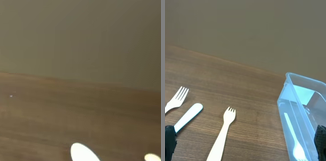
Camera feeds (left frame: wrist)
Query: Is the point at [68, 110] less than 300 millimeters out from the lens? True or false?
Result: false
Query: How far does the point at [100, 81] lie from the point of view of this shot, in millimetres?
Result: approx. 654 millimeters
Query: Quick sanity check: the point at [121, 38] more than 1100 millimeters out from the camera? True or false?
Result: false
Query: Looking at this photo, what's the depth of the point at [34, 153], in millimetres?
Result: approx. 397 millimeters
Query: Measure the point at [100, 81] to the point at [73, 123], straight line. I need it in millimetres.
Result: approx. 190 millimeters
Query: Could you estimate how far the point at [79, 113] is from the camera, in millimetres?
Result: approx. 519 millimeters
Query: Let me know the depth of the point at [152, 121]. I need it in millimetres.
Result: approx. 542 millimeters
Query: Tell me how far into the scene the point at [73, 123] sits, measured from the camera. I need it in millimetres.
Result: approx. 485 millimeters
